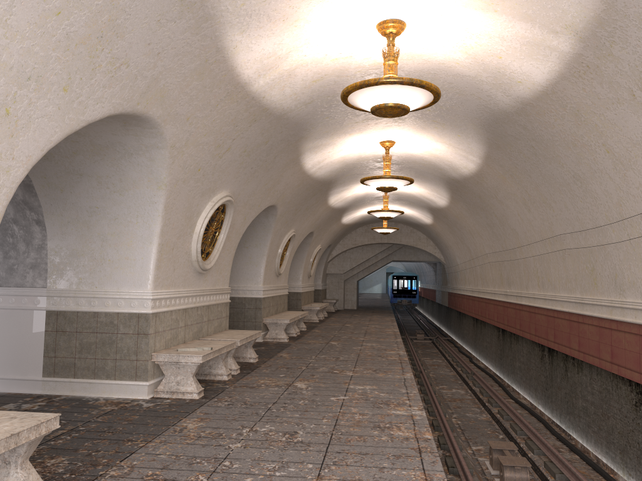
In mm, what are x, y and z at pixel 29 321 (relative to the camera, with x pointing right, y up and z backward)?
(-3446, -961, -6578)

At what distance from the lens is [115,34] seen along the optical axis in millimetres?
3970

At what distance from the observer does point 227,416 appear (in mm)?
5629

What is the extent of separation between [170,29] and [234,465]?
339cm

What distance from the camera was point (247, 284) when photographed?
12.4 meters

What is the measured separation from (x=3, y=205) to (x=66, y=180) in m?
2.57

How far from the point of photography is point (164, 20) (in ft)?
13.9

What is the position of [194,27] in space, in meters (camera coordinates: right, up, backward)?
(-1.04, 1.75, -4.56)

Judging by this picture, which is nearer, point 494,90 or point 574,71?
point 574,71

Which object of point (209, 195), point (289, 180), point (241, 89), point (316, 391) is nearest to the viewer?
point (241, 89)

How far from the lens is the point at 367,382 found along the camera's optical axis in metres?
7.62

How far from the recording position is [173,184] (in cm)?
632

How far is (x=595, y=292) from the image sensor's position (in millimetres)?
7634

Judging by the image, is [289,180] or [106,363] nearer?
[106,363]

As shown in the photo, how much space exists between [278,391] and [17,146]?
430 cm

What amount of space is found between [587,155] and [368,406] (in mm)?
3835

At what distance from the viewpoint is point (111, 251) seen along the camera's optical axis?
6.51 metres

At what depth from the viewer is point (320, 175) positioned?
11.7 metres

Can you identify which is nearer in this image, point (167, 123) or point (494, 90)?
point (167, 123)

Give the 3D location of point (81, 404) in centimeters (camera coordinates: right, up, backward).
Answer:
(-260, -177, -602)

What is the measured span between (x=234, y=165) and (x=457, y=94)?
3151 millimetres

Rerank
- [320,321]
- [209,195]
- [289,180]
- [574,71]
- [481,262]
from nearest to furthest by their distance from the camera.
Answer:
[574,71], [209,195], [289,180], [481,262], [320,321]

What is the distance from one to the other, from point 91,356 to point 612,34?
618 cm
